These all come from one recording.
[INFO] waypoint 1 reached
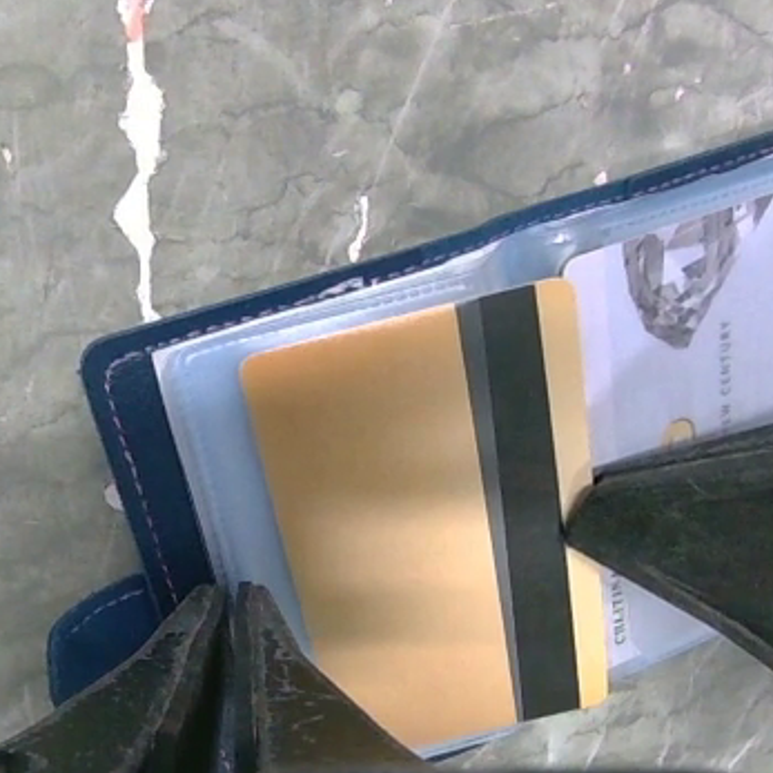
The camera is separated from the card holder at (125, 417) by 0.14 m.
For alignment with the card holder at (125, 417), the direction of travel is left.
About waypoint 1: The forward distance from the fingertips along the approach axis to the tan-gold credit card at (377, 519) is 0.01 m.
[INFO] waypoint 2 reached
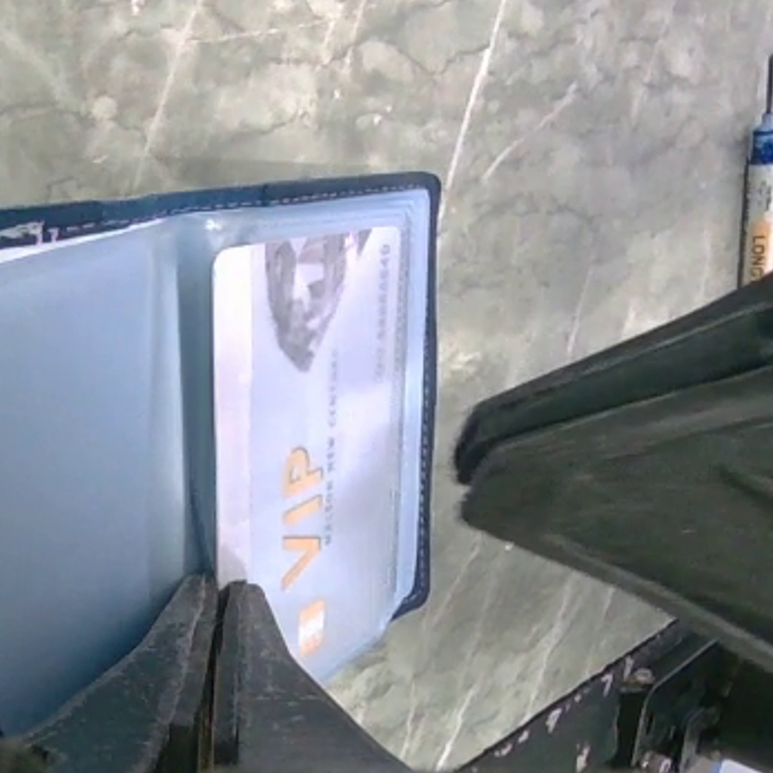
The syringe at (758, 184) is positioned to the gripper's right.
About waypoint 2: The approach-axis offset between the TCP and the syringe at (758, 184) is 0.21 m.
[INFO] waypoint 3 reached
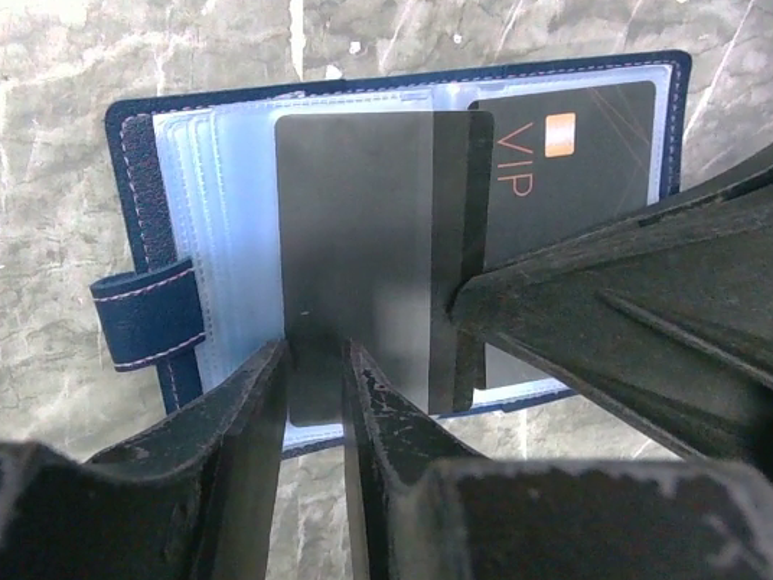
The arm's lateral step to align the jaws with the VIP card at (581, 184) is 0.07 m right.
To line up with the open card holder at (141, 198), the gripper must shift left.
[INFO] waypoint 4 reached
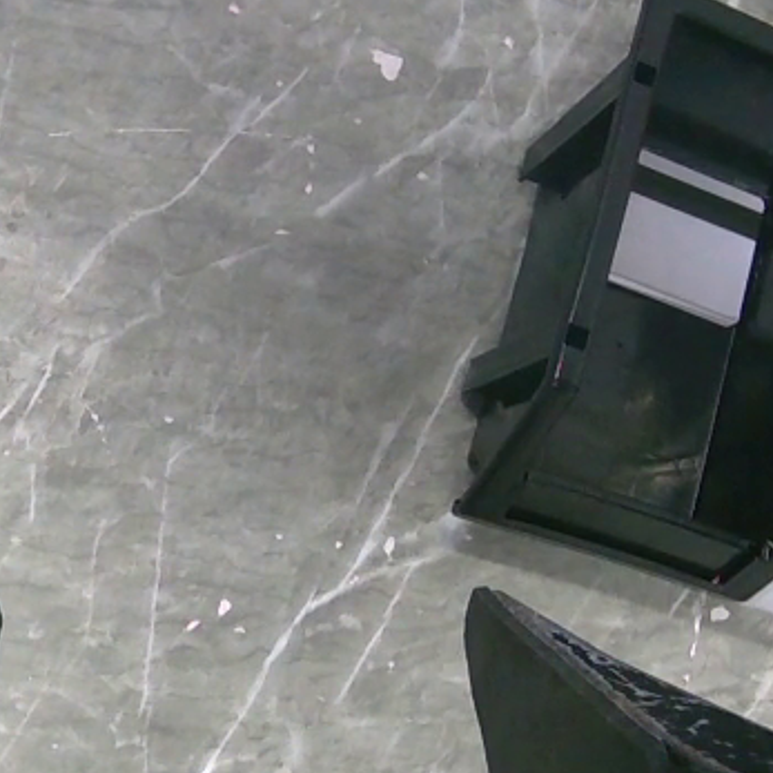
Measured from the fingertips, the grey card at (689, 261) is 0.29 m away.
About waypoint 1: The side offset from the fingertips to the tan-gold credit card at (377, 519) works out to 0.02 m right.
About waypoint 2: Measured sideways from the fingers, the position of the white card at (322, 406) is 0.01 m right.
